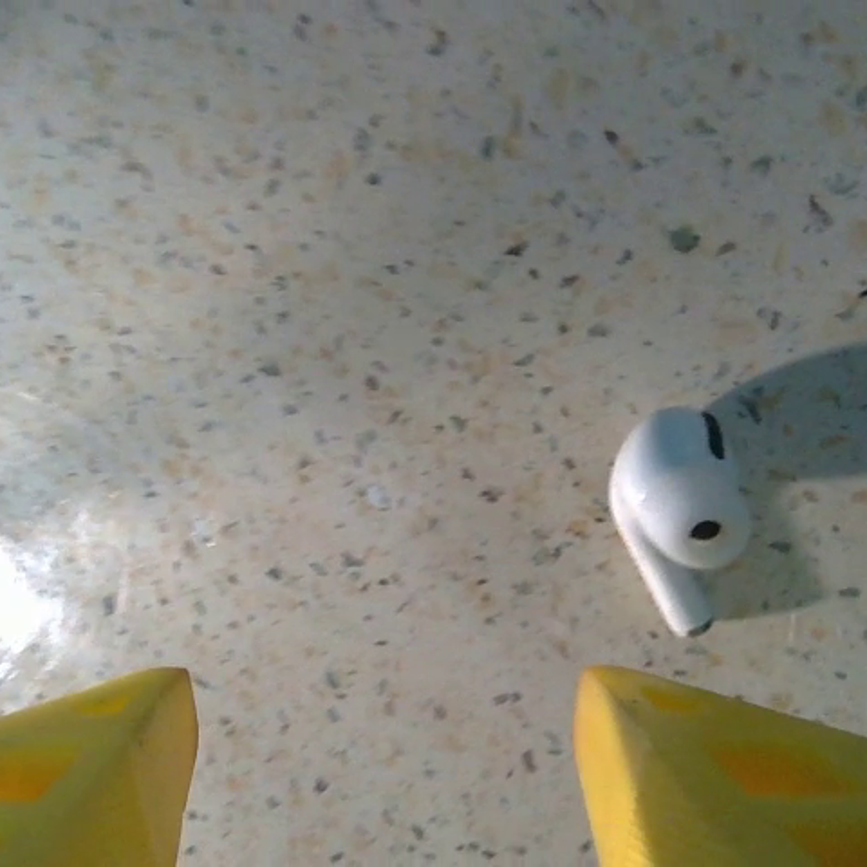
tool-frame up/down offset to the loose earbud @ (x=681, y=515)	2.6 cm up.
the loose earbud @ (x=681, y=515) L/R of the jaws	Right.
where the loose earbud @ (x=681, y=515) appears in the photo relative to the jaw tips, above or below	Above.
